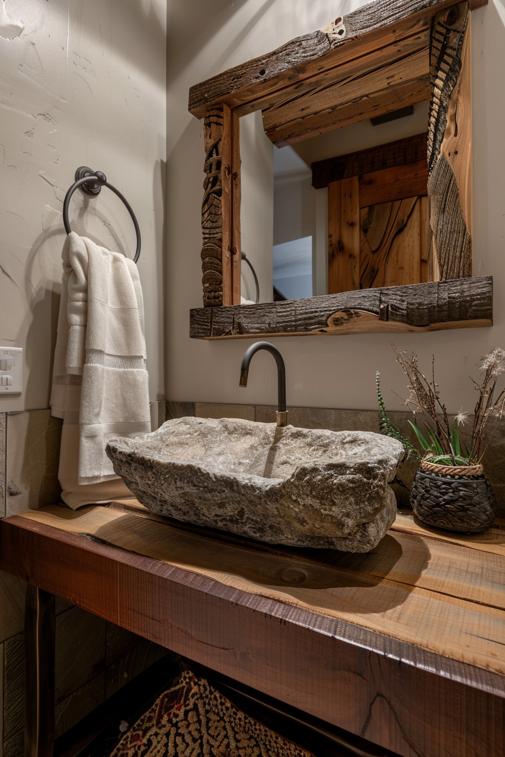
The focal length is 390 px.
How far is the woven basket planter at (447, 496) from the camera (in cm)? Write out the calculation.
Edge pixels: (410, 496), (494, 496)
Real size ≈ 16.9 cm
Size in pixels = 494 - 410 = 84 px
Distance from the camera = focal length * real size / size in pixels = 390 * 16.9 / 84 = 78.5 cm
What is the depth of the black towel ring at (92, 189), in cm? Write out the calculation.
Edge pixels: (63, 203), (141, 236)
Real size ≈ 24.9 cm
Size in pixels = sqrt((141 - 63)^2 + (236 - 203)^2) = 85 px
Distance from the camera = focal length * real size / size in pixels = 390 * 24.9 / 85 = 114.2 cm
